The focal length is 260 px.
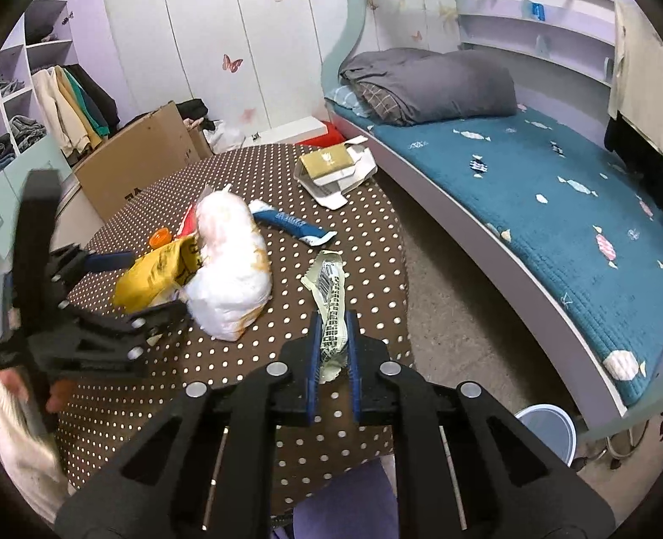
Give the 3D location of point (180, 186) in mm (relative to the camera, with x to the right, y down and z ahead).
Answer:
(-260, -138, 380)

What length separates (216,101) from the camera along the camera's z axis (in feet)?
3.923

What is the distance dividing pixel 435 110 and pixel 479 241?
0.713m

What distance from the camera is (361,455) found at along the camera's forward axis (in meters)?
0.119

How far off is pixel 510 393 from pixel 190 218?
0.951 m

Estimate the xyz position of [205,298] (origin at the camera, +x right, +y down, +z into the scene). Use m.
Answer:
(-0.091, 0.022, 0.174)

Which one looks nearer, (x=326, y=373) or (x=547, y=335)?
(x=326, y=373)

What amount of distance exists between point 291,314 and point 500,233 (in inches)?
22.98

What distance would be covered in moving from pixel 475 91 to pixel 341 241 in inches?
50.04

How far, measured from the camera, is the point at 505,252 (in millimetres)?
527

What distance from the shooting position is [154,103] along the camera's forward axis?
1044 millimetres

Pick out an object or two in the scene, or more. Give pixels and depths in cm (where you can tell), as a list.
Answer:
- bed [544, 195]: 57.8 cm
- pale crumpled wrapper [332, 297]: 13.3 cm
- brown dotted cloth [133, 415]
- blue wrapper [289, 222]: 22.6 cm
- white bin [548, 428]
- cardboard box [136, 160]: 69.5 cm

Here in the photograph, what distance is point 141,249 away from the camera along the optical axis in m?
0.281

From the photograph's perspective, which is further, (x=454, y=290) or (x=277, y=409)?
(x=454, y=290)

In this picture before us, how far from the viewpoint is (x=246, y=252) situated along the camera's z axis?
0.592 feet

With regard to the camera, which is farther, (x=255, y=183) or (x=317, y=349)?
(x=255, y=183)

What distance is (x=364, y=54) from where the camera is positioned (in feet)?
3.722

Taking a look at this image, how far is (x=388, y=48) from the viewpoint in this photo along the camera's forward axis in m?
1.218
